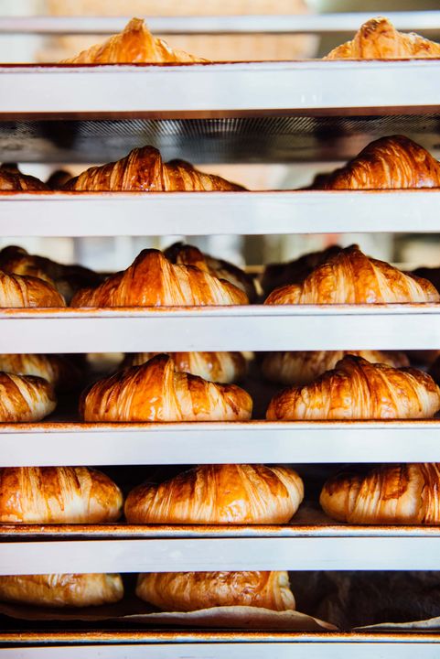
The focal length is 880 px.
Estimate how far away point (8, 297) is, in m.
0.733
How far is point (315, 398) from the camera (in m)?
0.731
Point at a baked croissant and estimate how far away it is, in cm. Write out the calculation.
Location: (147, 176)
Opposite edges: (70, 179), (242, 189)
Span in the image = sqrt((242 - 70)**2 + (189 - 179)**2) = 172 px
Actual span ~ 14.0 cm
Depth = focal length * actual span / span in the image = 880 * 14.0 / 172 = 71.6 cm
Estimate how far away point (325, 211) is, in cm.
62.4
